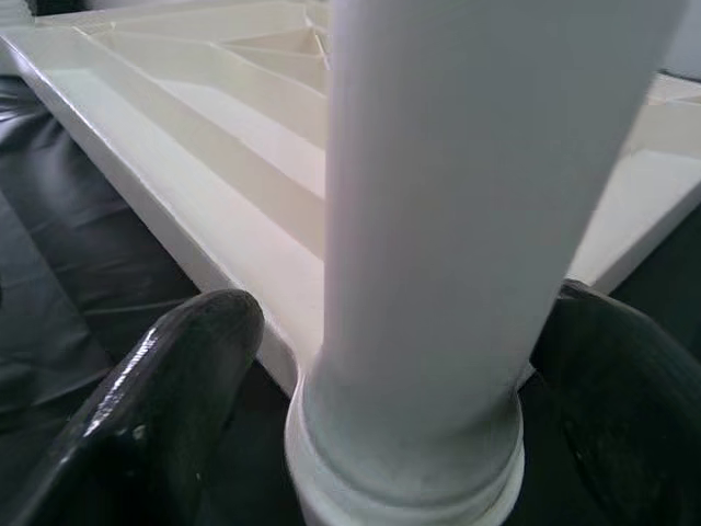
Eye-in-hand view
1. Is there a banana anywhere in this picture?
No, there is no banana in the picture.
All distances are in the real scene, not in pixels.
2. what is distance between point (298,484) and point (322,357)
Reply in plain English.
The straight-line distance between point (298,484) and point (322,357) is 23 mm.
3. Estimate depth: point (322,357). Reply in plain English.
By my estimate, point (322,357) is 80 mm from the camera.
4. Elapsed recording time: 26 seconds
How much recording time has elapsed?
The elapsed recording time is 26 seconds.
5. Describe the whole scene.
A smooth white cylindrical post with a rounded, flared end fills the middle of the view, between two glossy black gripper fingers. Behind it is a pale, off-white structure with raised ribs and a straight rim. Dark, creased material lies beneath it.
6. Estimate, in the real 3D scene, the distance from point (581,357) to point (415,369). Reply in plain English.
Between point (581,357) and point (415,369), the distance is 30 mm.
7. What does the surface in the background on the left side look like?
It is a dark, slightly shiny surface with visible creases.
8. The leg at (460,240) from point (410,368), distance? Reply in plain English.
The Euclidean distance from the leg at (460,240) to point (410,368) measures 22 mm.
